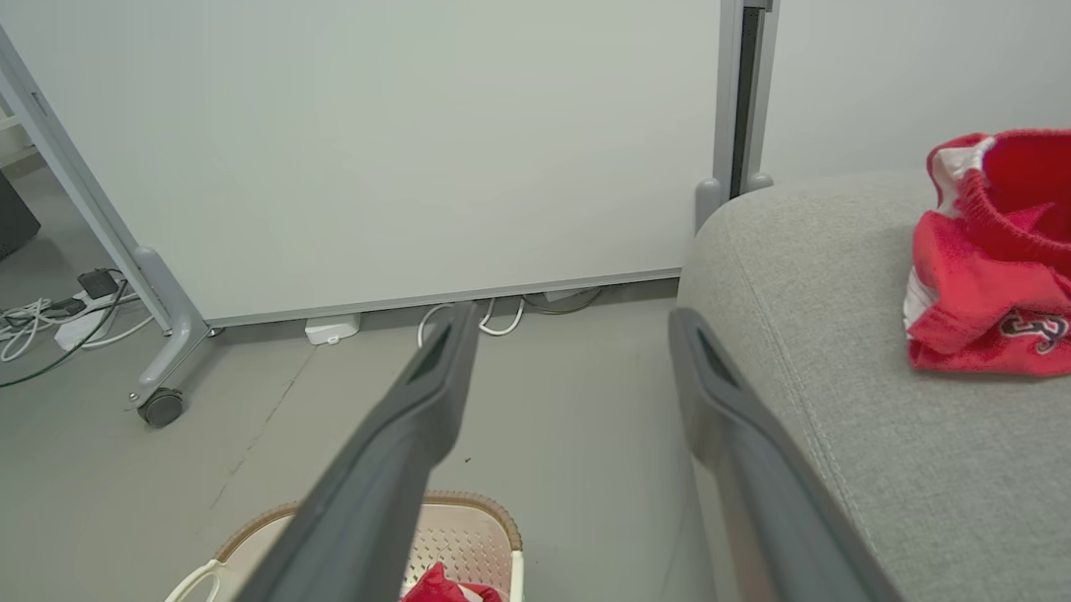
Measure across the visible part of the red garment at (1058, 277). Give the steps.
Real size ≈ 12.5 cm
Edges: (1058, 130), (1058, 375)
Size in pixels = 375 - 130 = 245 px
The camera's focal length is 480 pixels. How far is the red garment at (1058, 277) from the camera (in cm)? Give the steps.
Distance from the camera = focal length × real size / size in pixels = 480 × 12.5 / 245 = 24.5 cm
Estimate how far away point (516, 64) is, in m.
0.66
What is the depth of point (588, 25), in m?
0.63
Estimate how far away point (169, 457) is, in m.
0.73
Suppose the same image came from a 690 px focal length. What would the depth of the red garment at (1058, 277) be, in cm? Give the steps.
Distance from the camera = focal length × real size / size in pixels = 690 × 12.5 / 245 = 35.2 cm
